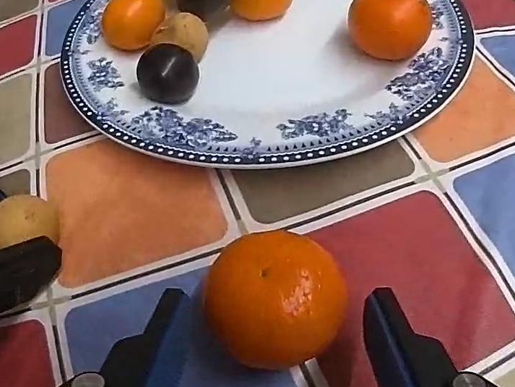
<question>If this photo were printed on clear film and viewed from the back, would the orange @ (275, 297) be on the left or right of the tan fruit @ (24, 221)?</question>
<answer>left</answer>
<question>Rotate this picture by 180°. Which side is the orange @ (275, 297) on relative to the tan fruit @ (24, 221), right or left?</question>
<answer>left</answer>
